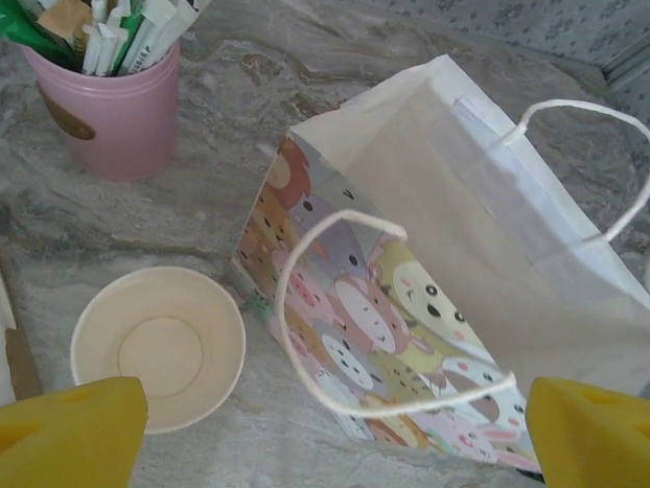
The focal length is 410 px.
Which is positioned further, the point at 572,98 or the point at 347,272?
the point at 572,98

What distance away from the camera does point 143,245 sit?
40.3cm

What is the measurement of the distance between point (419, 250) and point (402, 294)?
155 mm

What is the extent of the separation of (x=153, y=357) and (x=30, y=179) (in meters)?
0.222

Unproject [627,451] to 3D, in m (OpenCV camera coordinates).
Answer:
(0.047, 0.032, 0.062)

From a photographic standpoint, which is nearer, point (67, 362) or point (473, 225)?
point (473, 225)

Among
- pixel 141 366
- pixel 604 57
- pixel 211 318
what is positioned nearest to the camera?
pixel 211 318

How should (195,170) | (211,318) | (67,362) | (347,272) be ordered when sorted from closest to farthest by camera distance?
(347,272) < (211,318) < (67,362) < (195,170)

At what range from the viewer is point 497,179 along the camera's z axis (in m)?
0.252

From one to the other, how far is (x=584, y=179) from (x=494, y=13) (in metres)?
0.315

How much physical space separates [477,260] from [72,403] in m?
0.281

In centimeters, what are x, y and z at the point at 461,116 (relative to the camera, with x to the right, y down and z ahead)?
(8.2, -7.6, 24.4)

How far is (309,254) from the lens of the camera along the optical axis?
0.768 feet

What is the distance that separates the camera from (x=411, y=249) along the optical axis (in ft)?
1.147

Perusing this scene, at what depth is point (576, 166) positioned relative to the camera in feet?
2.205

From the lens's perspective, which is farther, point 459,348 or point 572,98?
point 572,98

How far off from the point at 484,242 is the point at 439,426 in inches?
5.05

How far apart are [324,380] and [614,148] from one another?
0.697 metres

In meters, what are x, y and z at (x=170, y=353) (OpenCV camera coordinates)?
(-0.118, 0.084, 0.315)

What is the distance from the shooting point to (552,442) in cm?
8.3

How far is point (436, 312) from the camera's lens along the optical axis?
0.187 m

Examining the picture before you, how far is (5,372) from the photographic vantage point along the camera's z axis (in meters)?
0.304

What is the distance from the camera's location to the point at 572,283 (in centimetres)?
25.9
